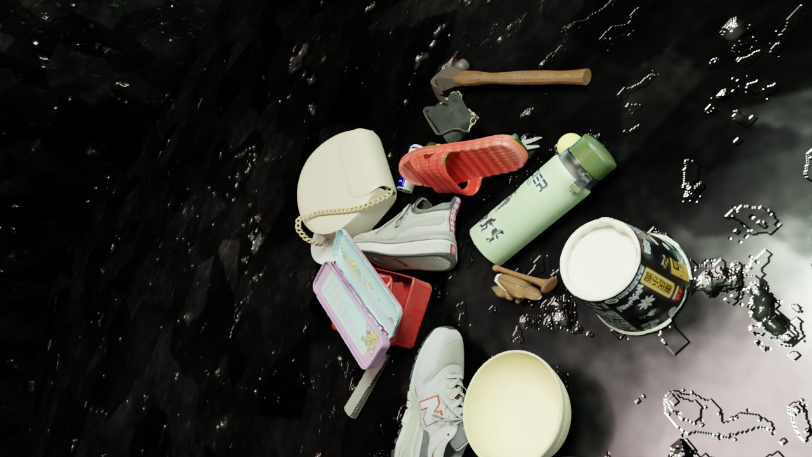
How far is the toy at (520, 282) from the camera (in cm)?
86.6
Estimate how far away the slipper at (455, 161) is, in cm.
100.6
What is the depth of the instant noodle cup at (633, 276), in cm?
72.6
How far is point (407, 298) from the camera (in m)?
0.994
